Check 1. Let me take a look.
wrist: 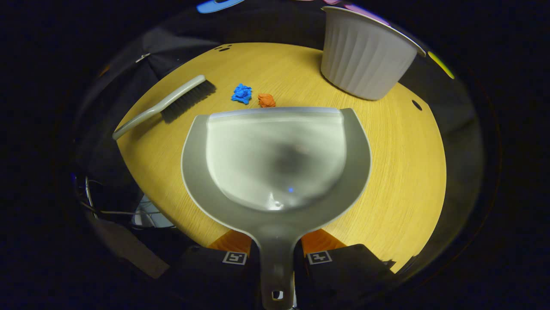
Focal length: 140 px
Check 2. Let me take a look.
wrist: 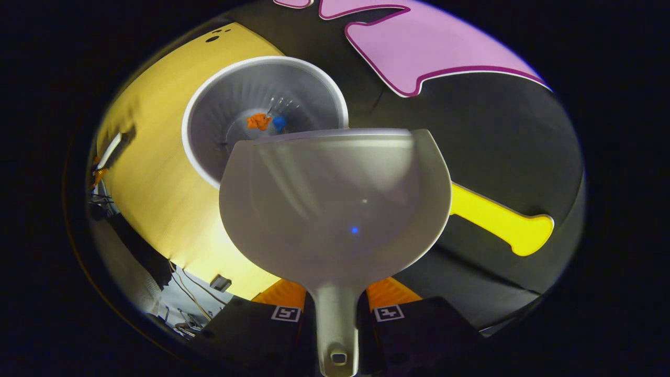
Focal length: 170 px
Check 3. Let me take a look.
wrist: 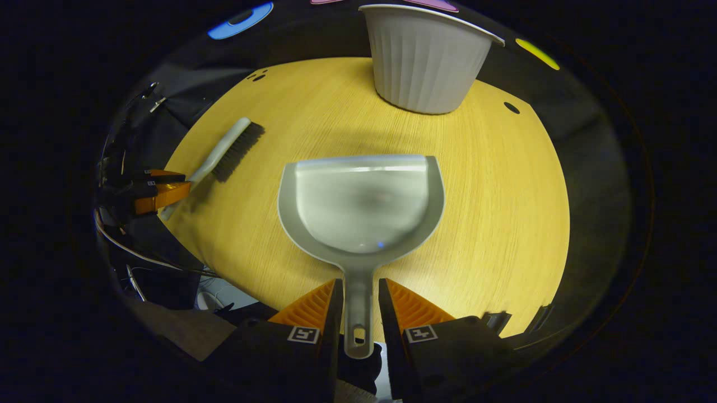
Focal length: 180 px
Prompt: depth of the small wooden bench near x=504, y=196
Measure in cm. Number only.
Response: 22.8

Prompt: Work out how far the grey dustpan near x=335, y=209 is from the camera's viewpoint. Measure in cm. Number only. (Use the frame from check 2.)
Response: 17.1

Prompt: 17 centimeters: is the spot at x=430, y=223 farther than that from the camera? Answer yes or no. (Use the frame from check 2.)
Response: no

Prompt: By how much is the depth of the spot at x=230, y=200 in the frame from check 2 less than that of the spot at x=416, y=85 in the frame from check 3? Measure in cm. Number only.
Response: 8.0

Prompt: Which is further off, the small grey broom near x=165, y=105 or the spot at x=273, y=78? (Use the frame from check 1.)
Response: spot at x=273, y=78

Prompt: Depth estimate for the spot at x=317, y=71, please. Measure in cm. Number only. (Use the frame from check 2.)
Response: 20.0

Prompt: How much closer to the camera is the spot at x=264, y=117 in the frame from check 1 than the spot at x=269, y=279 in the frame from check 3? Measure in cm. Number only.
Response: 4.2

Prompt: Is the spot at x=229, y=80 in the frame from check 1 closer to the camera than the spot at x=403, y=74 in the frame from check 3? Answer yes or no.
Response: no

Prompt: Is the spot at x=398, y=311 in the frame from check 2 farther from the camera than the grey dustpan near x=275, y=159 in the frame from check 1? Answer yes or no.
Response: no

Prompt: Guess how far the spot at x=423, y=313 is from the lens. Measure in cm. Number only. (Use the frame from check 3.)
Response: 8.7

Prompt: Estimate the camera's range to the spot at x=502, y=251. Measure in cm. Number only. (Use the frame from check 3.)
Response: 20.2

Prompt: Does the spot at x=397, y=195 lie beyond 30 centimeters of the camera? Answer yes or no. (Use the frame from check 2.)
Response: no

